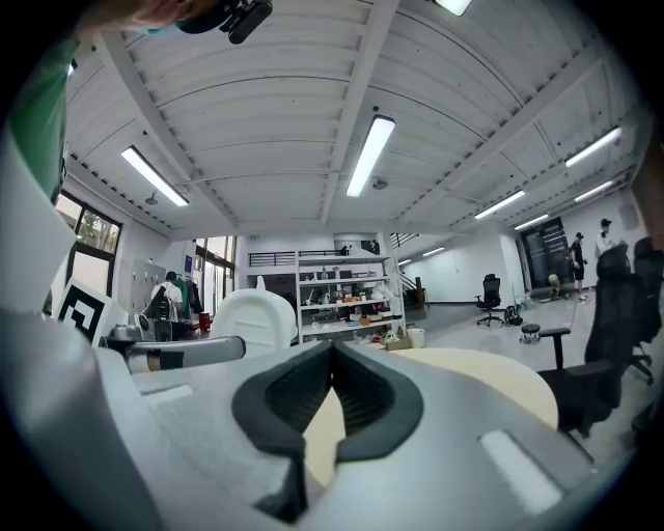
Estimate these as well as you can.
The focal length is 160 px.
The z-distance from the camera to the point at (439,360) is 712 millimetres.
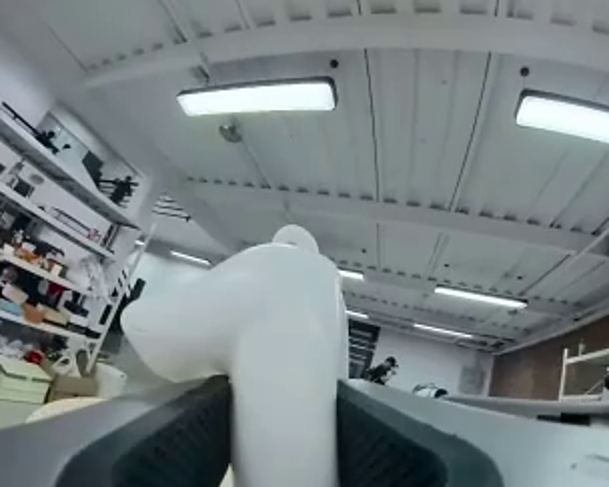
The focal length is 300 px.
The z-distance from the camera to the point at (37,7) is 1546 millimetres.
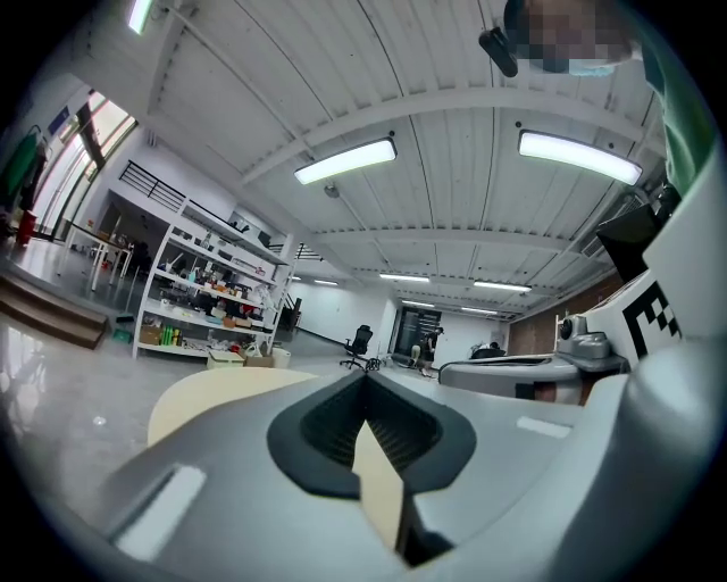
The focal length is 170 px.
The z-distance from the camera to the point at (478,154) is 1209 millimetres.
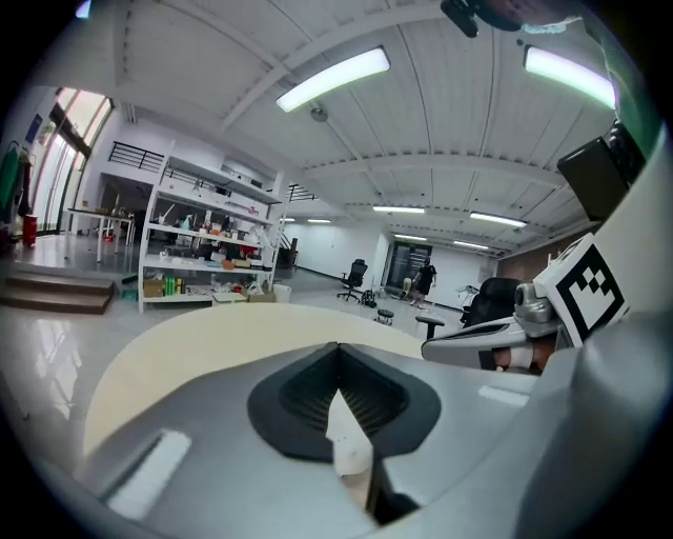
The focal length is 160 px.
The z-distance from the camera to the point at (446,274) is 5124 millimetres.
